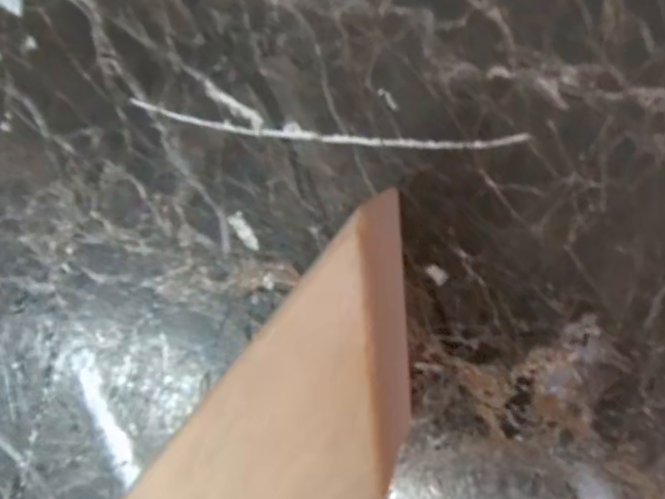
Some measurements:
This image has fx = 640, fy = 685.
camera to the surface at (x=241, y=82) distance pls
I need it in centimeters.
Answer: 11.6 cm
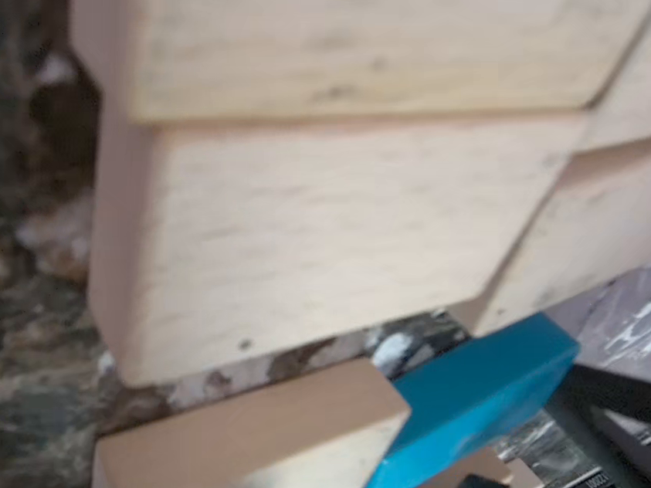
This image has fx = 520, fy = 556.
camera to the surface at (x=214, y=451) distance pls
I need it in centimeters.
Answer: 8.4 cm
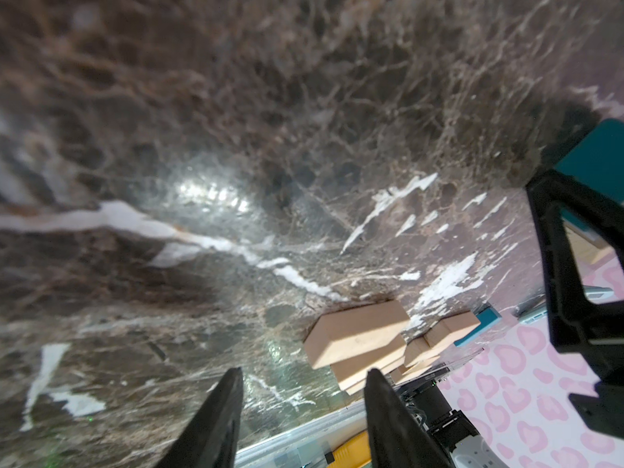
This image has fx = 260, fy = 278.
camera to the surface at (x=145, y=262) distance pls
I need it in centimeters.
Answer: 6.9 cm
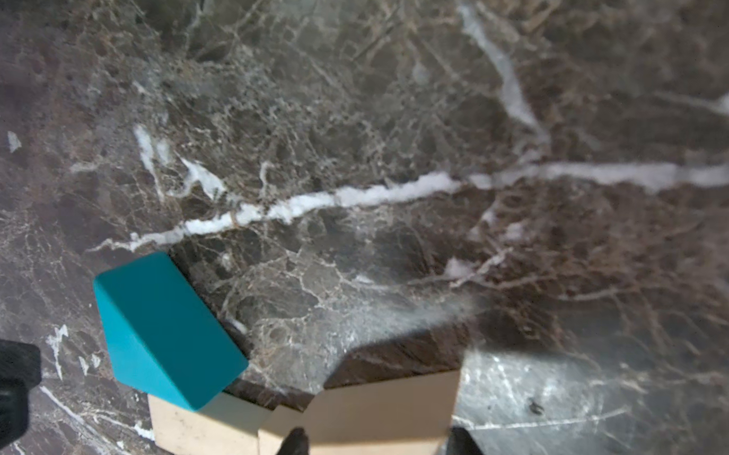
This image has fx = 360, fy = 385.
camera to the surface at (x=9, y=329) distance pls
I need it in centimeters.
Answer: 22.5 cm
